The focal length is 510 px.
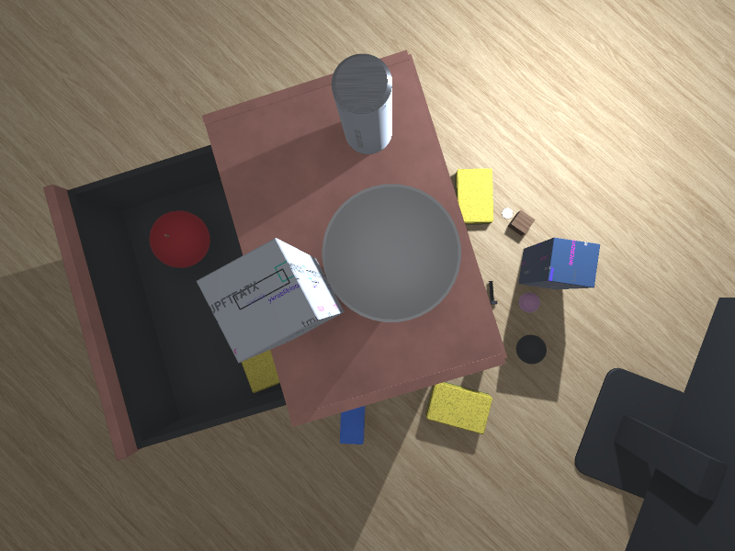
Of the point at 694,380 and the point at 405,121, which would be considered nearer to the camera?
the point at 405,121

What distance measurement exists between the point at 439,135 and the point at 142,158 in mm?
623

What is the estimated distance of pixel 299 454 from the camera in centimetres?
102.8

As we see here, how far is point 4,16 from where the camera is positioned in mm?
1099

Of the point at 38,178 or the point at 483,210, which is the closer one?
the point at 483,210

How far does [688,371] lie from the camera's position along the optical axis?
998 millimetres

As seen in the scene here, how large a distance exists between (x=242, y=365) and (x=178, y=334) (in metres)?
0.101

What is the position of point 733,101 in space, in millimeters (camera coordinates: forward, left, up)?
(1017, -732, 348)

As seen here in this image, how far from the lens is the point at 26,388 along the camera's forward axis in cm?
106.1

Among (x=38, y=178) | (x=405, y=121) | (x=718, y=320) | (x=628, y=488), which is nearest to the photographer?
(x=405, y=121)

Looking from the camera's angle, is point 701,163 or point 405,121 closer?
point 405,121

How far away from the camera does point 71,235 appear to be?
60.7 centimetres

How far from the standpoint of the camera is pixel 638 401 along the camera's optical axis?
0.991m

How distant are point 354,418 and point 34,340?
2.268 ft

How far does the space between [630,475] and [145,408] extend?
89.0cm

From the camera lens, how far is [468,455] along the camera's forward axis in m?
1.012

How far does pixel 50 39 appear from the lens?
42.99 inches

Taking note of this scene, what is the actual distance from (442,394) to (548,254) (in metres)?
0.335

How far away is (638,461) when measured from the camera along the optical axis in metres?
0.986

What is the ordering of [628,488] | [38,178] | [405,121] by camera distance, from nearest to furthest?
[405,121], [628,488], [38,178]

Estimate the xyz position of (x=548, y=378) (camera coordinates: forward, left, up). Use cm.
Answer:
(101.1, -36.1, -20.6)

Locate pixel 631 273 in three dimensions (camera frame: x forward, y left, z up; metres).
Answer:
(1.012, -0.526, 0.005)

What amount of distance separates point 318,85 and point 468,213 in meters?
0.504
